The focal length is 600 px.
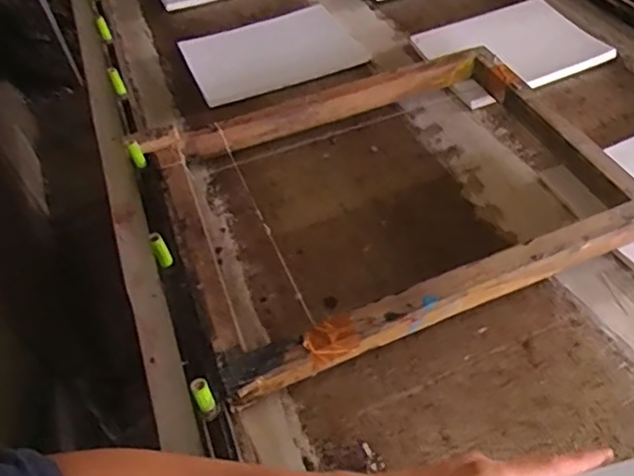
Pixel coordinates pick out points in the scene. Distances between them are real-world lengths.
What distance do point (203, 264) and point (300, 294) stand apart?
0.354 ft

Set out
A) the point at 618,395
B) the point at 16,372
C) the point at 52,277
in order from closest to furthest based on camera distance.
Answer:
the point at 618,395 < the point at 16,372 < the point at 52,277

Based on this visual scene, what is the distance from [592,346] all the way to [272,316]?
1.091 ft

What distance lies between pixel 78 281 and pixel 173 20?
2.013 ft

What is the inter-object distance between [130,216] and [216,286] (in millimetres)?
222

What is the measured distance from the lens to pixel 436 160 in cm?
79.7

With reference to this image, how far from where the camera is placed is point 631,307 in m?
0.596

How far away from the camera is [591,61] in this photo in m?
0.900

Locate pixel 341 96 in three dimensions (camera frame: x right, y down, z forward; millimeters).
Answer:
(35, -199, 839)

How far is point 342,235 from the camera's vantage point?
2.363ft

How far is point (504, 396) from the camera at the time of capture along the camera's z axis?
55.7 cm

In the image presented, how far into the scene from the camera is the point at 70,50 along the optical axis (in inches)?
93.99

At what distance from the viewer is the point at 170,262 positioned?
2.166 feet

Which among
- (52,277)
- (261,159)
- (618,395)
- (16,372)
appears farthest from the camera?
(52,277)

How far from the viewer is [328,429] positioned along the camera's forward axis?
0.562 metres

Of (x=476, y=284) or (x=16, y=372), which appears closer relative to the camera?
(x=476, y=284)

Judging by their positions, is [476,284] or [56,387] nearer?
[476,284]

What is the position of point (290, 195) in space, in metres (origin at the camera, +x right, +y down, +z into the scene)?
(-0.033, -0.055, 0.776)

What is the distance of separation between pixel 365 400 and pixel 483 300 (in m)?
0.158

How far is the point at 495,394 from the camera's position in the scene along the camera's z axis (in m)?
0.559

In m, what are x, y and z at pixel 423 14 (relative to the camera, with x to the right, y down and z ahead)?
(0.209, -0.437, 1.139)

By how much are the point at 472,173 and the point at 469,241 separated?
0.408ft
